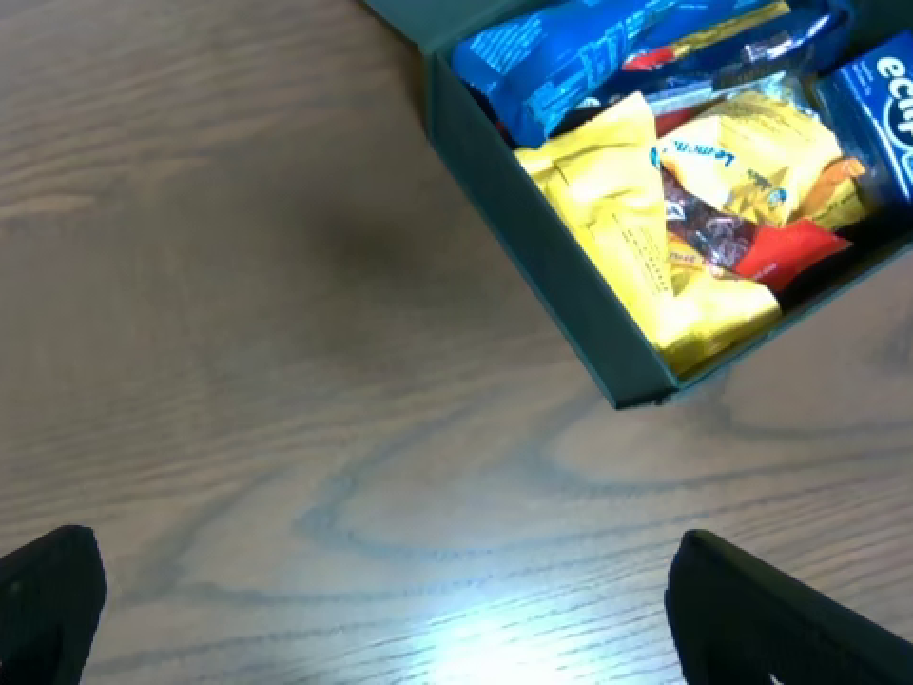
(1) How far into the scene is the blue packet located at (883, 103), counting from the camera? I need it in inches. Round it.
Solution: 11 inches.
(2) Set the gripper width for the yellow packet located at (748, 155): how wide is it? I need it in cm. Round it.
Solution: 6 centimeters.
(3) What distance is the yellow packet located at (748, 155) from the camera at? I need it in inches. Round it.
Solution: 10 inches.
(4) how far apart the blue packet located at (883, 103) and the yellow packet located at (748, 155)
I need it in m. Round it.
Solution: 0.07 meters.
